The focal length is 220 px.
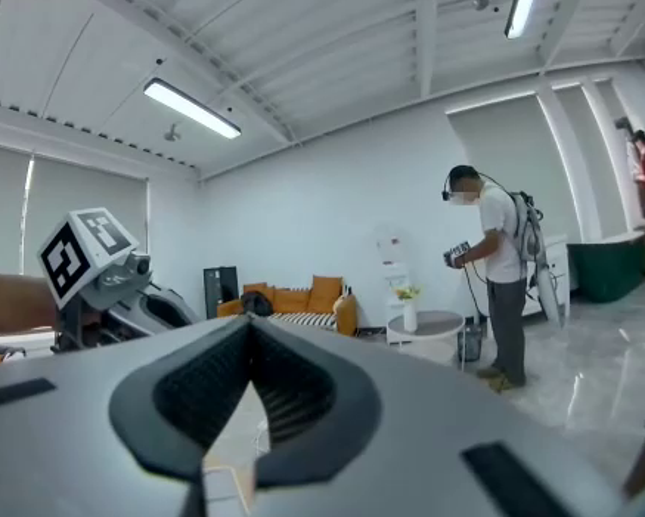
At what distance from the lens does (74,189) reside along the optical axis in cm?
155.3

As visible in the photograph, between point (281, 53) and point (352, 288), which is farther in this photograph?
point (352, 288)

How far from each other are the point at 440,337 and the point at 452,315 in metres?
0.410

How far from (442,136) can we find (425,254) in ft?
4.789

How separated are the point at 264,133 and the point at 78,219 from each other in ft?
10.594

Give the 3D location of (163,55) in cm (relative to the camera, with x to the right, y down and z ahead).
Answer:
(-122.6, -166.0, 100.6)

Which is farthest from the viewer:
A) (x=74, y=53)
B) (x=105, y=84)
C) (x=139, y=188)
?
(x=139, y=188)

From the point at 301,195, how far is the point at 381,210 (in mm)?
1102

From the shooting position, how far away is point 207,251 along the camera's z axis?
3.615 meters

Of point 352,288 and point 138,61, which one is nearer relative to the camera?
point 138,61

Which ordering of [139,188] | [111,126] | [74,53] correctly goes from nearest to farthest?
[74,53] < [111,126] < [139,188]

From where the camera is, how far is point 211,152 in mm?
2958

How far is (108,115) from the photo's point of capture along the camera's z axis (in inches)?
53.53

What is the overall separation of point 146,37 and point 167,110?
115.8cm

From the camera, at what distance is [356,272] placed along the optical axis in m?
2.945

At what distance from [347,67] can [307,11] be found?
847 mm

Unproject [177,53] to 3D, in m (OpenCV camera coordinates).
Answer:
(-0.982, -1.493, 0.941)

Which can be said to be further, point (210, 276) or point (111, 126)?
point (210, 276)

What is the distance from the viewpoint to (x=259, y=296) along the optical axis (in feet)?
9.279

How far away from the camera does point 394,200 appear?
2.735 metres

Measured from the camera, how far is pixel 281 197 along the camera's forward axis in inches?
123.78

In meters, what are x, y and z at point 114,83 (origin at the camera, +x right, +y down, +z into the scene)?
(-1.850, -1.577, 1.020)

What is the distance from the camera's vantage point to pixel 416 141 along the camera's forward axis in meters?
2.580
